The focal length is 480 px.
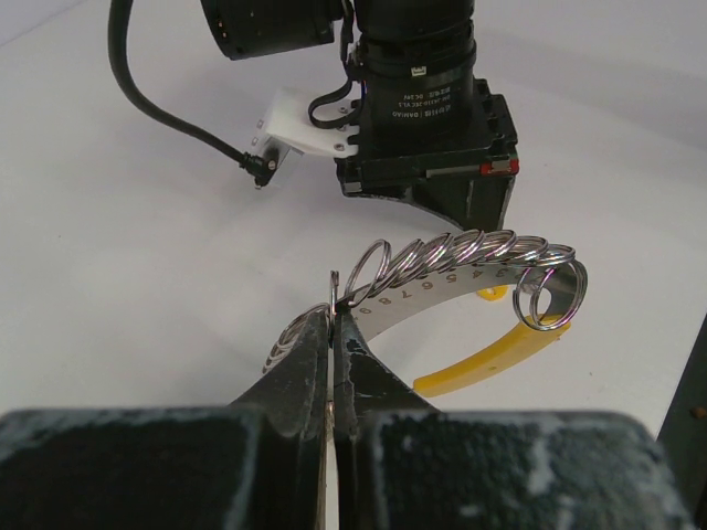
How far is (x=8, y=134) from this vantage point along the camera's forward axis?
42.2 cm

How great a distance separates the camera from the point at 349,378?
0.09m

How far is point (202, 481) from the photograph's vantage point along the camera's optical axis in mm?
30

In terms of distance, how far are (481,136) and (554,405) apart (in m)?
0.16

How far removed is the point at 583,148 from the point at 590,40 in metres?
0.16

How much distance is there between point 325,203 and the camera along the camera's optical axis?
14.50 inches

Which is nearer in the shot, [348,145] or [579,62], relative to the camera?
[348,145]

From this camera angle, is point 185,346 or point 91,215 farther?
point 91,215

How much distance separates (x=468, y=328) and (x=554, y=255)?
177 mm

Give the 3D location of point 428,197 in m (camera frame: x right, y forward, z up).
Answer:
(0.046, 0.297, 0.042)

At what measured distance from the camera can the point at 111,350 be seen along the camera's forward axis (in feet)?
0.99

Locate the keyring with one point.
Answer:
(463, 260)

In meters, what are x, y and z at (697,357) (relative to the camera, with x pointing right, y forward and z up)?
(0.215, 0.301, -0.058)

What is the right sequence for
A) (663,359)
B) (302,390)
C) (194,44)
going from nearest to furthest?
(302,390)
(663,359)
(194,44)

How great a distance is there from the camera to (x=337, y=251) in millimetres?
343

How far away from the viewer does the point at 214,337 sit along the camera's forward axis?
1.002ft

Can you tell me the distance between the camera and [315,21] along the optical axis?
0.707 ft

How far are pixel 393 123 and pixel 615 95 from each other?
0.29m
